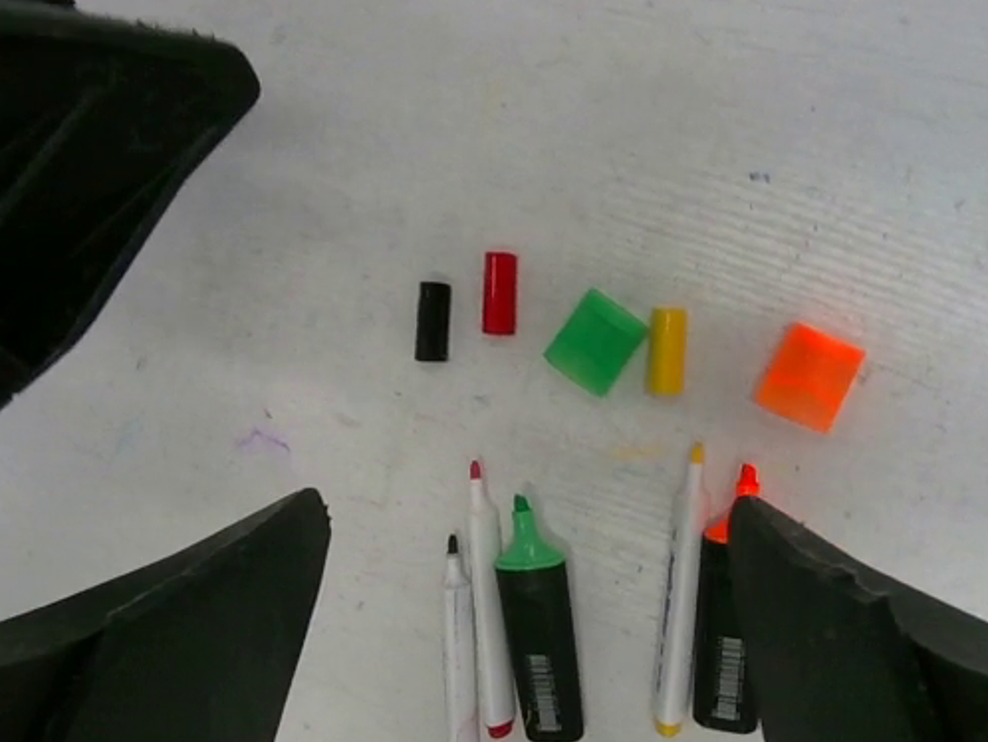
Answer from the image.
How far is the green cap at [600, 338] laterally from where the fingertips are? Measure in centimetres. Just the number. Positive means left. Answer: -2
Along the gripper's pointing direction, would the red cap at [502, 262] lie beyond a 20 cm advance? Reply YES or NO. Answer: NO
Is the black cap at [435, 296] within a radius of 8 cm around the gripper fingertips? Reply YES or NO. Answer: NO
